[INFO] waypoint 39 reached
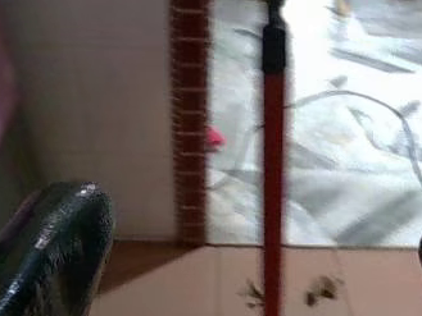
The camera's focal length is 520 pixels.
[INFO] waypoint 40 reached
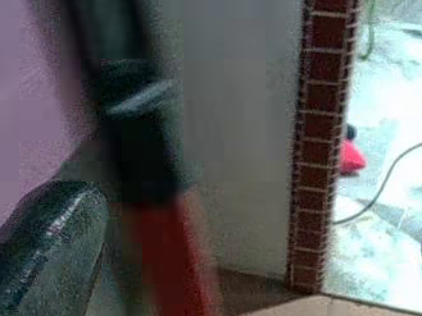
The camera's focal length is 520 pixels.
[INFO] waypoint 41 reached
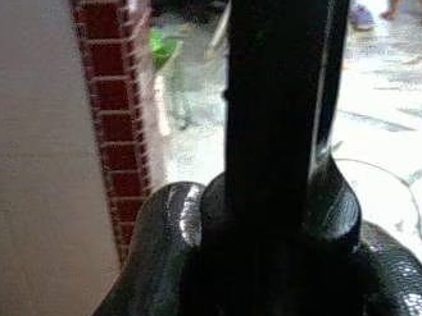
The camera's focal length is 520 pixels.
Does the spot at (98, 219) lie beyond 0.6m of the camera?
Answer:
yes
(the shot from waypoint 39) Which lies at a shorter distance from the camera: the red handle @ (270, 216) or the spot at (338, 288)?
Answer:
red handle @ (270, 216)
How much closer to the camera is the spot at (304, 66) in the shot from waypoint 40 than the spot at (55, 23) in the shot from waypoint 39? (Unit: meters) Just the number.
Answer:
0.205
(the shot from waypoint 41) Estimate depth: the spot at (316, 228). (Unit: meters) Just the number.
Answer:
0.065
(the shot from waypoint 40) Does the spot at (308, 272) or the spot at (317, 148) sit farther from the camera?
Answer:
spot at (308, 272)
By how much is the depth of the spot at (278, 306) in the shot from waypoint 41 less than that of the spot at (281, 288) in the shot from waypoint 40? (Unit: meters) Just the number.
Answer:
0.999
